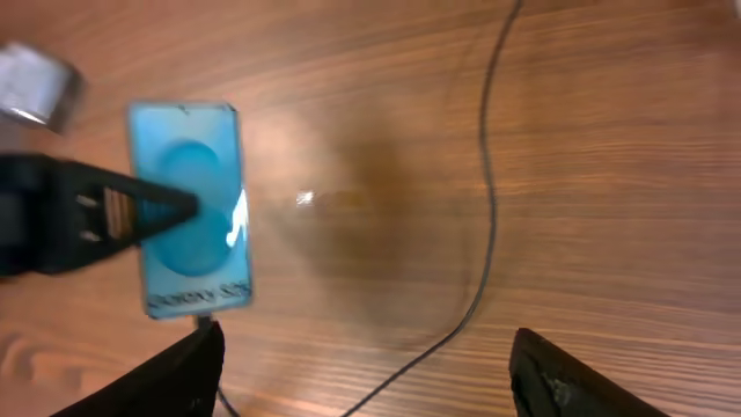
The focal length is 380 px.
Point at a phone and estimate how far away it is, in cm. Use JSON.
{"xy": [183, 133], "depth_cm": 25.5}
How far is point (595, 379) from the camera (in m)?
0.066
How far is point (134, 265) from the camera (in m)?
0.513
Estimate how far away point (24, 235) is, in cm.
20.1
